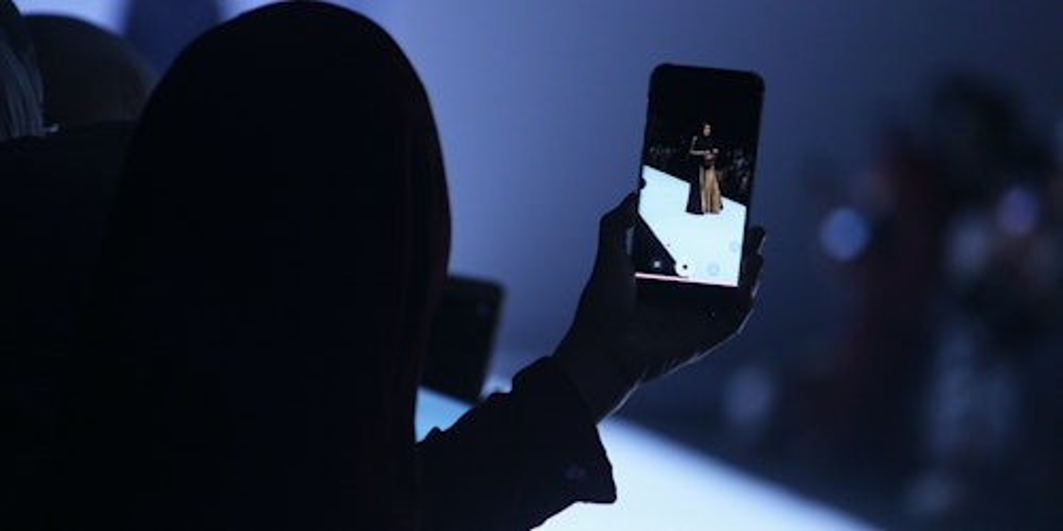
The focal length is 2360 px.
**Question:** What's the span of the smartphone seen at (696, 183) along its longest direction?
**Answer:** 0.5 ft

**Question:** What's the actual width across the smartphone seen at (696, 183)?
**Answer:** 0.2 ft

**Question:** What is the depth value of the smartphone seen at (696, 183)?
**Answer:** 4.7 ft

